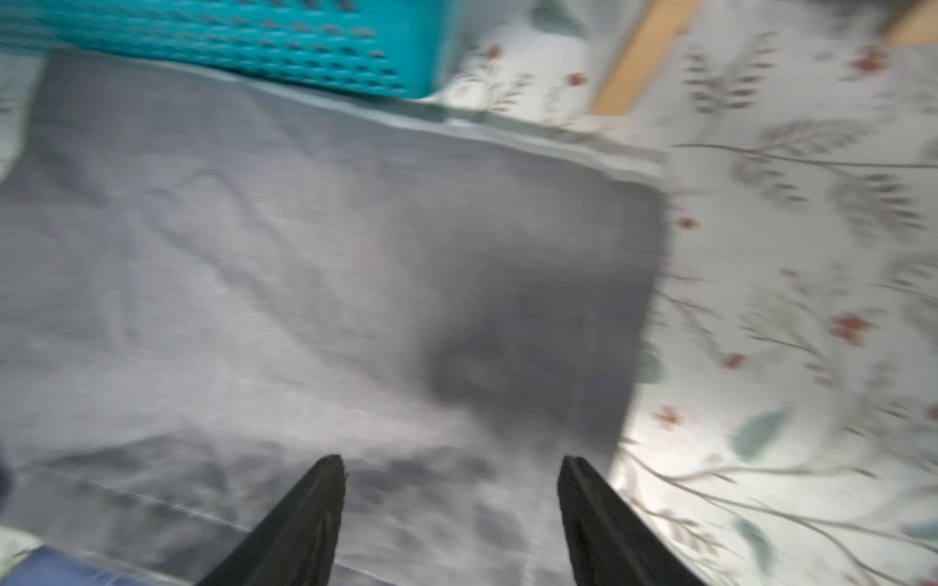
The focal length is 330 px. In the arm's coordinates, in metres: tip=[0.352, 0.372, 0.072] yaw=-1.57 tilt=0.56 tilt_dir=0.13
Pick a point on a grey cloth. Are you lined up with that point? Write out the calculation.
Grey cloth: pixel (291, 282)
Going straight down, the gripper lands at: (470, 420)
Gap right in the image ≈ -0.084 m
Gap up in the image ≈ 0.059 m
Image right, in the arm's axes = (cos(yaw), sin(yaw)) = (cos(-1.57), sin(-1.57)) = (0.001, -1.000)
Image up, in the arm's axes = (-sin(yaw), cos(yaw)) = (1.000, 0.001)
Move = gap right × image right + gap up × image up = -0.084 × (0.001, -1.000) + 0.059 × (1.000, 0.001) = (0.059, 0.084) m
Goal = tip + move = (0.352, 0.372) + (0.059, 0.084) = (0.411, 0.456) m
Distance to move = √(0.059² + 0.084²) = 0.103 m
Lined up (within 0.02 m)? 0.103 ≥ 0.02, so no
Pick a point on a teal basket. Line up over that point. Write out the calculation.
Teal basket: pixel (356, 45)
Going straight down, the gripper lands at: (470, 420)
Gap right in the image ≈ -0.040 m
Gap up in the image ≈ 0.138 m
Image right, in the arm's axes = (cos(yaw), sin(yaw)) = (cos(-1.57), sin(-1.57)) = (0.001, -1.000)
Image up, in the arm's axes = (-sin(yaw), cos(yaw)) = (1.000, 0.001)
Move = gap right × image right + gap up × image up = -0.040 × (0.001, -1.000) + 0.138 × (1.000, 0.001) = (0.138, 0.040) m
Goal = tip + move = (0.352, 0.372) + (0.138, 0.040) = (0.490, 0.412) m
Distance to move = √(0.138² + 0.040²) = 0.144 m
Lined up before the move (within 0.02 m)? 0.144 ≥ 0.02, so no
